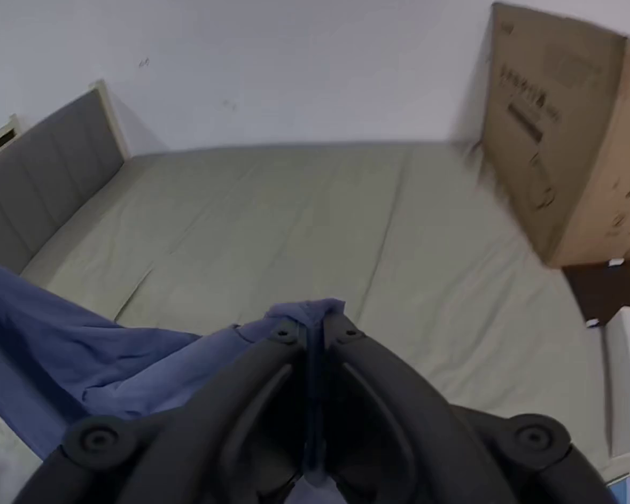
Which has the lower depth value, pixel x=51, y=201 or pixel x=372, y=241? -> pixel x=372, y=241
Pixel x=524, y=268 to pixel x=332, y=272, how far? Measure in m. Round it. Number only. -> 0.43
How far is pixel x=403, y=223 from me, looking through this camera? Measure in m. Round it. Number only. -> 0.71
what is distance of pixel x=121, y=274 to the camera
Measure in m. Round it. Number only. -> 0.67
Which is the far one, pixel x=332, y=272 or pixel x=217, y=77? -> pixel x=217, y=77
